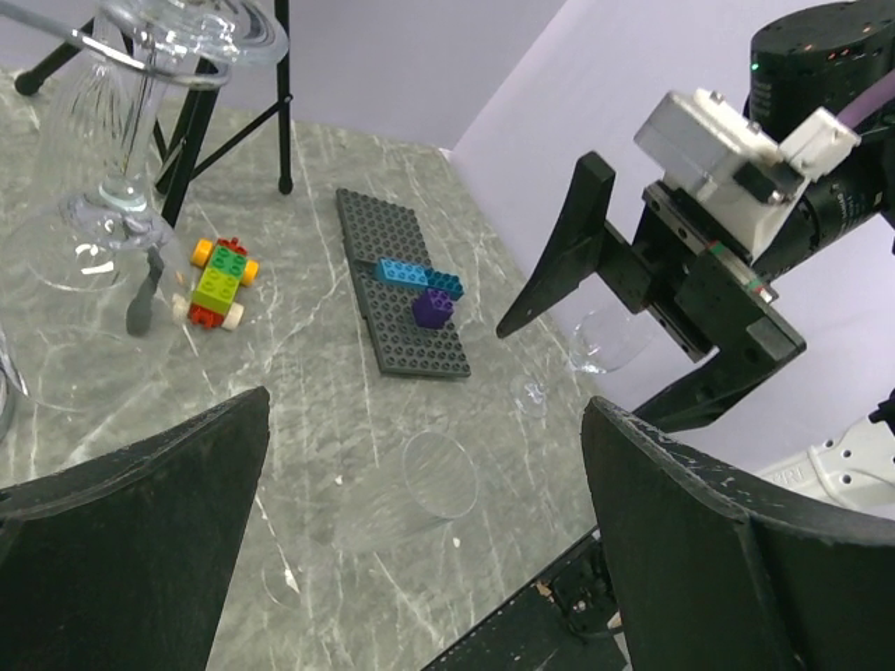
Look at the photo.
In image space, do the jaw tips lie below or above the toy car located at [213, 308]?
below

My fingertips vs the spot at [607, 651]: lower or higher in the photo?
higher

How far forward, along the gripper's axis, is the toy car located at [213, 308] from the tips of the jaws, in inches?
10.1

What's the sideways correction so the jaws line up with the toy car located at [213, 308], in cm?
left 21.1

